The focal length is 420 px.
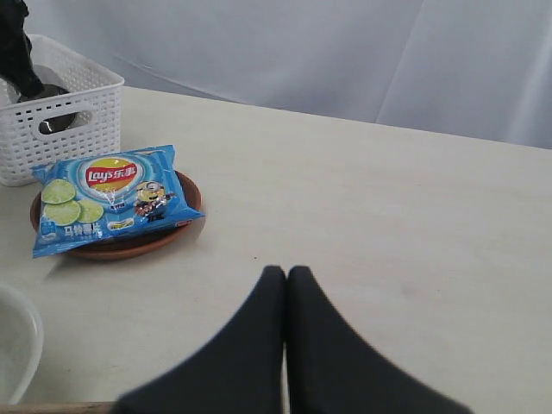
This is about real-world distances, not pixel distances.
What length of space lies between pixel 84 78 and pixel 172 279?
10.54 inches

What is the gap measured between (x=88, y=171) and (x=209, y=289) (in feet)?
0.51

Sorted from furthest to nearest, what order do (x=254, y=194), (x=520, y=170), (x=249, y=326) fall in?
(x=520, y=170)
(x=254, y=194)
(x=249, y=326)

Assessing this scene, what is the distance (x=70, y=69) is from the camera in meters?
0.51

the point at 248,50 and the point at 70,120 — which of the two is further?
the point at 248,50

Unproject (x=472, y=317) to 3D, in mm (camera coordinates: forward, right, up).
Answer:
(365, 167, -107)

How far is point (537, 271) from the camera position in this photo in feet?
1.40

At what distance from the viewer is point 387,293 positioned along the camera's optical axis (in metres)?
0.38

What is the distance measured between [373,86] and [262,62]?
23.8 centimetres

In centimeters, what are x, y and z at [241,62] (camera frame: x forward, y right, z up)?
(91.5, -7.3, 27.8)

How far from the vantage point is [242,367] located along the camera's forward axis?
2.72 inches

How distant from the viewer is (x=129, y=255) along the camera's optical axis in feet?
1.21

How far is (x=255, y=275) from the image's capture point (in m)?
0.38

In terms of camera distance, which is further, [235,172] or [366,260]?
[235,172]

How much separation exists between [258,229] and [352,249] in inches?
3.78

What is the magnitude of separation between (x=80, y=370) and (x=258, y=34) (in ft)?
2.44

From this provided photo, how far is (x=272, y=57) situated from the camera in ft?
2.93

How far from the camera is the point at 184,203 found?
0.38 meters

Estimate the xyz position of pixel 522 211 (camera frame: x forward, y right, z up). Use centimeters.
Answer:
(51.7, 29.7, -2.4)

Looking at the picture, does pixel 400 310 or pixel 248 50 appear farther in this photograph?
pixel 248 50

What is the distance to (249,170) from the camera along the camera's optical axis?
526 millimetres

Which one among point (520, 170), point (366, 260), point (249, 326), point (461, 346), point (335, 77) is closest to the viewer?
point (249, 326)

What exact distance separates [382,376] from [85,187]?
358mm
